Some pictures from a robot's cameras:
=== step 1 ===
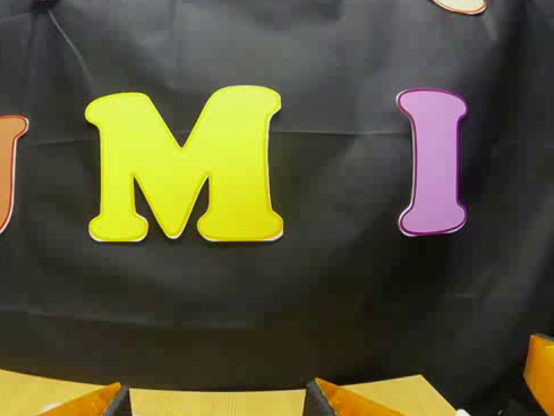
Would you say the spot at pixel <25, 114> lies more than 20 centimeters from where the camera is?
yes
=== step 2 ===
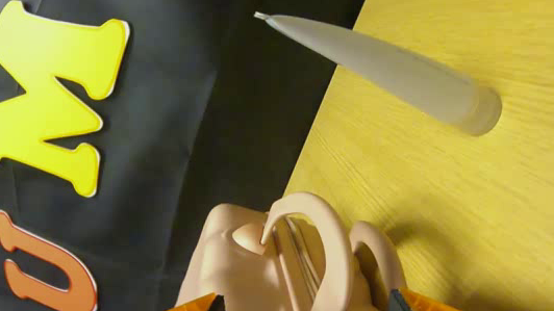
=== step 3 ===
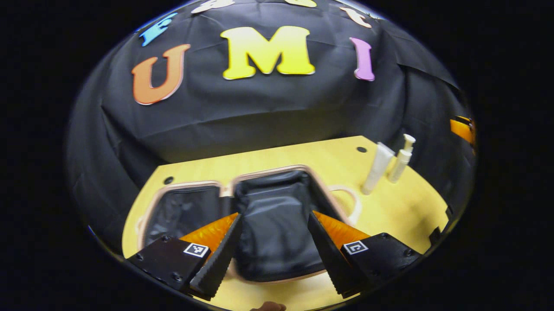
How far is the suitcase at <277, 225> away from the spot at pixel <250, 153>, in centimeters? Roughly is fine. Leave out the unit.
36
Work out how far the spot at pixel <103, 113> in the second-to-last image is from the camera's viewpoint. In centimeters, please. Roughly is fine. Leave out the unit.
48
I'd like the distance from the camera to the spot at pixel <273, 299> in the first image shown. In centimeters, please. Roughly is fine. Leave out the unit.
58
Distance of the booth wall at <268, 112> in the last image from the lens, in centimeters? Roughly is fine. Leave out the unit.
48
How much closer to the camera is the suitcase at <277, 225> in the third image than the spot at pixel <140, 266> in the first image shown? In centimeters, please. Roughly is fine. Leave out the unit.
29
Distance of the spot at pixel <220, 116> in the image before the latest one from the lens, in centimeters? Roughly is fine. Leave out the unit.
50
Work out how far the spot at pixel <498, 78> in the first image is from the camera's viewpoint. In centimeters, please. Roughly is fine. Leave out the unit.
63
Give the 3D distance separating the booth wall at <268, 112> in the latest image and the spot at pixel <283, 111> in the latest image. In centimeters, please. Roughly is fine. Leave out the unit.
6
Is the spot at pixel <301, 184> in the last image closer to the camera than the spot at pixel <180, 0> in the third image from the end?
yes
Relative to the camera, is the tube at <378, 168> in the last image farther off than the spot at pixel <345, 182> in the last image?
no
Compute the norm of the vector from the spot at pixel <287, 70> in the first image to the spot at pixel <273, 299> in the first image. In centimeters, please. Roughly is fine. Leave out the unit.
45
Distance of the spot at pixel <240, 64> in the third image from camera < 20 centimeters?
no
